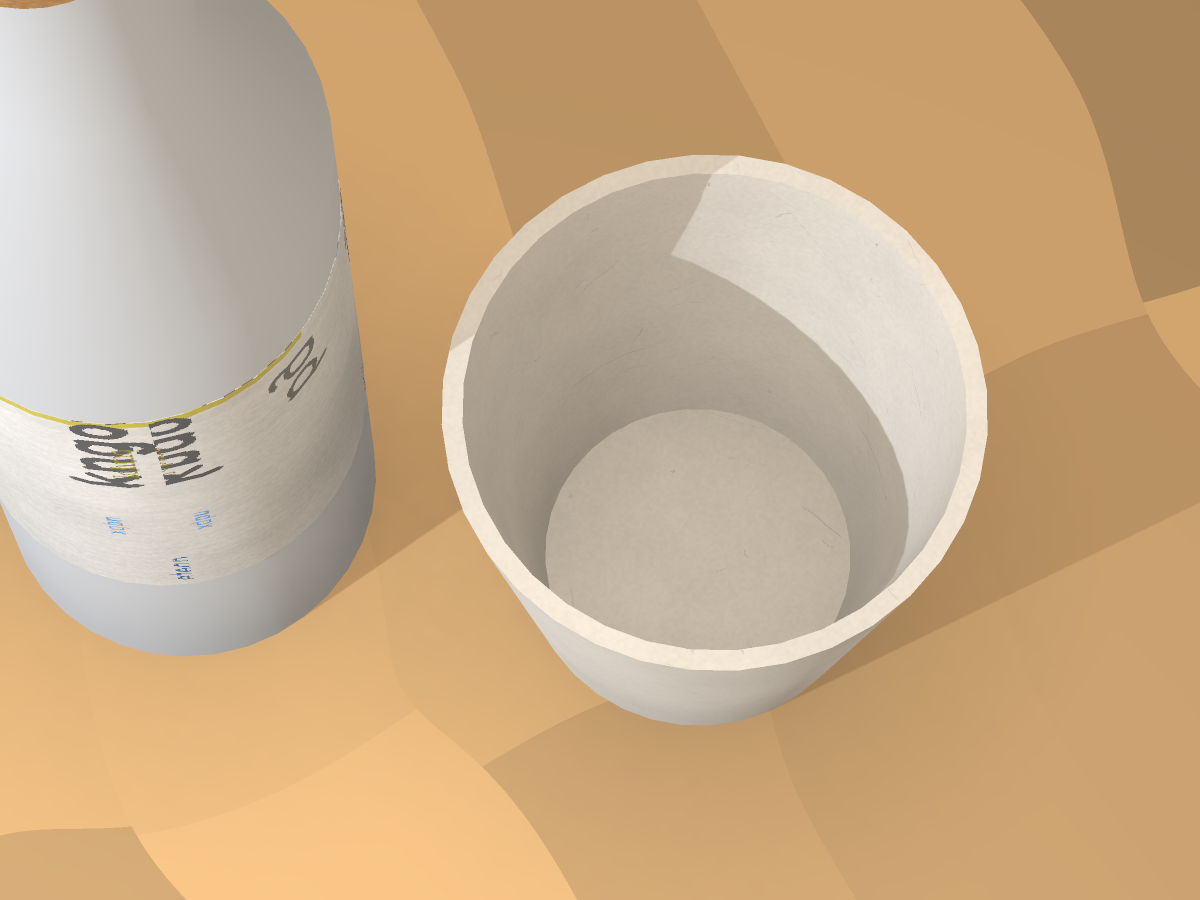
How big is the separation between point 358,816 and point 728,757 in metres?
0.059

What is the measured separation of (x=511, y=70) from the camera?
2.240 feet

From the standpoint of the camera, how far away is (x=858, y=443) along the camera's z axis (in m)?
0.638

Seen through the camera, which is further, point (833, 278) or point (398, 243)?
point (398, 243)

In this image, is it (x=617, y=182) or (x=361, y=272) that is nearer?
(x=617, y=182)

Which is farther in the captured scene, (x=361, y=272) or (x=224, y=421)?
(x=361, y=272)

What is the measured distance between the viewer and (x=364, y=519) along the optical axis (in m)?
0.651

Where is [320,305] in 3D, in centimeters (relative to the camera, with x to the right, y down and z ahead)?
(-3.8, -2.0, 54.8)

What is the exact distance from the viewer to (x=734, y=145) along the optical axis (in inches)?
26.72

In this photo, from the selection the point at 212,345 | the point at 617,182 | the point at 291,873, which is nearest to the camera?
the point at 212,345

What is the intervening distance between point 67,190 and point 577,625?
0.381 feet

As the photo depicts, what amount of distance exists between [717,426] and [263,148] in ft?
0.541

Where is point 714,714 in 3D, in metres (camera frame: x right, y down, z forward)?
(0.018, 0.041, 0.630)

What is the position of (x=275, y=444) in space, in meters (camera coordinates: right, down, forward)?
(-0.046, -0.001, 0.572)

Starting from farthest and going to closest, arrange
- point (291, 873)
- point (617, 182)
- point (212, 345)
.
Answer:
point (291, 873), point (617, 182), point (212, 345)

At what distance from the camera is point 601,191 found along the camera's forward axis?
594 mm

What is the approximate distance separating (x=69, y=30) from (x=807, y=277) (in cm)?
18.2

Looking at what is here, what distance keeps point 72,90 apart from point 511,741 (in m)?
0.200

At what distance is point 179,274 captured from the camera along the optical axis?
0.509m

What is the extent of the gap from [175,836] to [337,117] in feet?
0.411

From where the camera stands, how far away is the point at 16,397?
0.539 meters

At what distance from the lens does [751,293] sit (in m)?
0.625

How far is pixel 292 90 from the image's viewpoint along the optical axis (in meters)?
0.518
